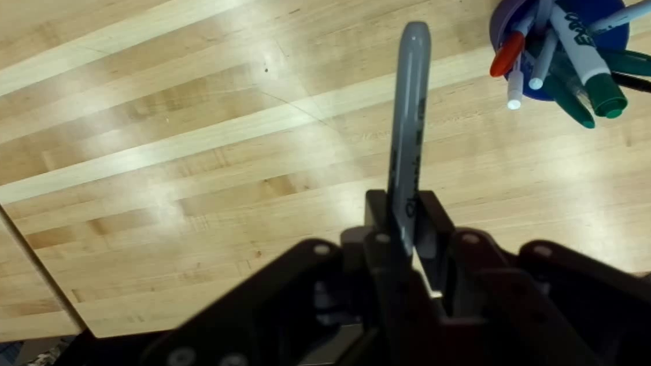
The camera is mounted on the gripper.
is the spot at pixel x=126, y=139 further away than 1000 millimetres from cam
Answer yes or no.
No
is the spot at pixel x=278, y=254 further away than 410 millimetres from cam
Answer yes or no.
Yes
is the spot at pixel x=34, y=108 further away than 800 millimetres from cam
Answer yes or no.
No
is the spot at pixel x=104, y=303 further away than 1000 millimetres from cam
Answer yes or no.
No
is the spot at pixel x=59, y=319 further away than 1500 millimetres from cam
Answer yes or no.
No
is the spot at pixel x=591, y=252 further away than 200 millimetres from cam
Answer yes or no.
Yes
